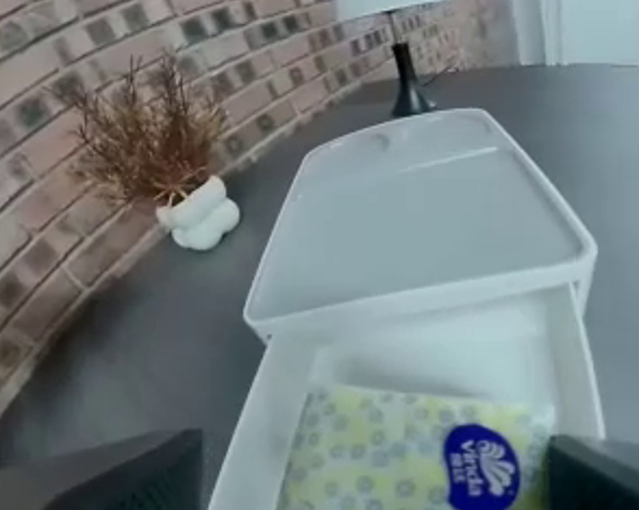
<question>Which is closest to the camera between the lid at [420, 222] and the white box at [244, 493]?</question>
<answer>The white box</answer>
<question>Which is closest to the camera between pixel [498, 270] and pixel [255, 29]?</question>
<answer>Pixel [498, 270]</answer>
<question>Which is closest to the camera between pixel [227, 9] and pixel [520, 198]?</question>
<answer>Pixel [520, 198]</answer>
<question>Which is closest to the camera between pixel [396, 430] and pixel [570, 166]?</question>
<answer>Pixel [396, 430]</answer>
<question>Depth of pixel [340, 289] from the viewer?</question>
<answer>About 6.9 inches</answer>
